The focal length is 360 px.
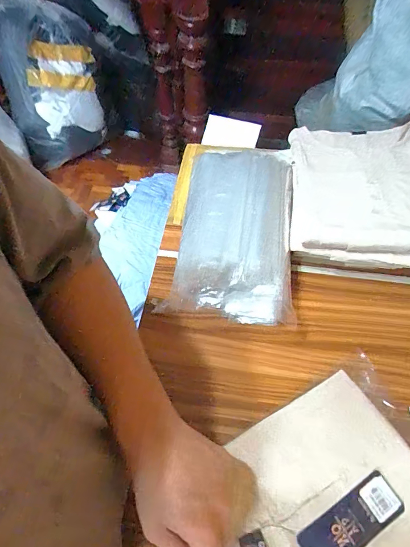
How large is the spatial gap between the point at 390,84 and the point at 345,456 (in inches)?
46.11

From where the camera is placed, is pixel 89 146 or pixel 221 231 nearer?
pixel 221 231

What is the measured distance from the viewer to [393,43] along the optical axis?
1126mm

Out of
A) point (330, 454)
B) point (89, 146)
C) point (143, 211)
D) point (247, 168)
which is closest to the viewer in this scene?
point (330, 454)

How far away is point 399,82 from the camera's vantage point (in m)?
1.11

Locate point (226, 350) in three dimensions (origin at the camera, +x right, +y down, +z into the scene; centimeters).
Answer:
(3.1, 11.2, 51.5)

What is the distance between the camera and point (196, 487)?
31.5 cm

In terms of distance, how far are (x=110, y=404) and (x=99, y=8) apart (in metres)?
2.34

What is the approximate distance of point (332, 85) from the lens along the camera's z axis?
1.47 m

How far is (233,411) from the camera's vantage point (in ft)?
1.54

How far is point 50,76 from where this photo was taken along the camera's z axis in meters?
1.58

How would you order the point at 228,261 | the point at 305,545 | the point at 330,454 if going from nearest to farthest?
the point at 305,545 < the point at 330,454 < the point at 228,261

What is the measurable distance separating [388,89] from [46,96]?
1.41m

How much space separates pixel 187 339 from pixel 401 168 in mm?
438

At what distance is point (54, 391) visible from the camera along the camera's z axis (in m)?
0.24

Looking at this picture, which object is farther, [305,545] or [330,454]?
[330,454]

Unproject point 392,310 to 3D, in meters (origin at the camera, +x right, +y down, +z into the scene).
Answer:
(0.284, 0.057, 0.539)

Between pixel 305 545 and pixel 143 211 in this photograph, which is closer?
pixel 305 545

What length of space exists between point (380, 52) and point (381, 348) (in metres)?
1.11

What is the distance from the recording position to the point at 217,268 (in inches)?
19.09

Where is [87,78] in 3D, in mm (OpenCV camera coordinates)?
(-549, -911, 1661)

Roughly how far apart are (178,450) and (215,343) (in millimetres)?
206

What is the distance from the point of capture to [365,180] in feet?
1.88
